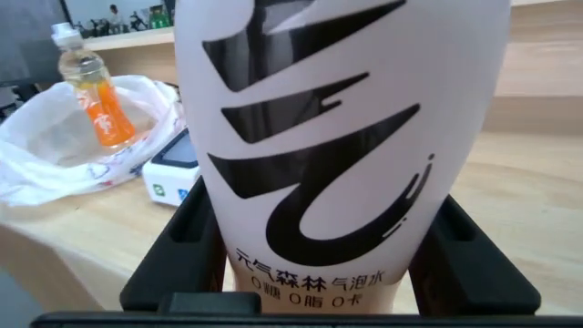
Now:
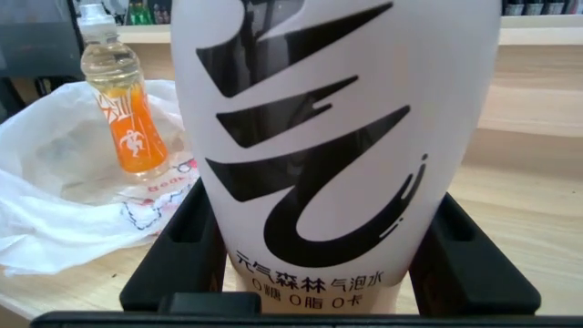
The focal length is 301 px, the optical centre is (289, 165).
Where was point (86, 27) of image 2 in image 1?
[59, 40]
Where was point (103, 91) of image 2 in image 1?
[76, 86]
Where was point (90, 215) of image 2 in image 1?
[67, 172]
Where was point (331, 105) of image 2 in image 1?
moved
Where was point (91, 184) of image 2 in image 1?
[82, 156]
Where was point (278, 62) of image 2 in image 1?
moved
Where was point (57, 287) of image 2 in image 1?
[43, 217]
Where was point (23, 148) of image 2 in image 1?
[29, 131]
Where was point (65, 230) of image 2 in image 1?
[49, 181]
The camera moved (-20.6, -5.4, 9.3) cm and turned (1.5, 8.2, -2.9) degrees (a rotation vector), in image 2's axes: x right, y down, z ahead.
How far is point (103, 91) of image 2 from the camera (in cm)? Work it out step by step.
Match in image 1: (76, 86)
Lens distortion: small
Without the rotation = (76, 86) rotated by (-1.5, -8.2, 2.9) degrees = (10, 72)
Parallax in x = 10 − 103 = -93 px
Pixels from centre = 10 − 289 = -279 px
Depth = (focal length × move right − pixels from centre × move ahead) ÷ parallax = (301 × (-20.6) − (-279) × 9.3) ÷ (-93) = (-6200.6 − (-2594.7)) ÷ (-93) = -3605.9 ÷ (-93) = 38.8 cm
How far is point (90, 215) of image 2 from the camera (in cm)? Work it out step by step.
Match in image 1: (67, 172)
Lens distortion: small
Without the rotation = (67, 172) rotated by (-1.5, -8.2, 2.9) degrees = (-8, 167)
Parallax in x = -8 − 90 = -98 px
Pixels from centre = -8 − 289 = -297 px
Depth = (focal length × move right − pixels from centre × move ahead) ÷ parallax = (301 × (-20.6) − (-297) × 9.3) ÷ (-98) = (-6200.6 − (-2762.1)) ÷ (-98) = -3438.5 ÷ (-98) = 35.1 cm
